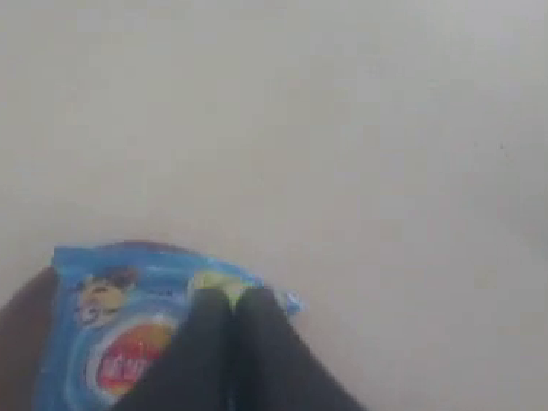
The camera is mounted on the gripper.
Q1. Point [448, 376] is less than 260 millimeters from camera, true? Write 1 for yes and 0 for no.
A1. 0

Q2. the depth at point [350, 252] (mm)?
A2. Estimated at 407 millimeters.

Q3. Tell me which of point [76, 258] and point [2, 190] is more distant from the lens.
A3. Point [2, 190] is further.

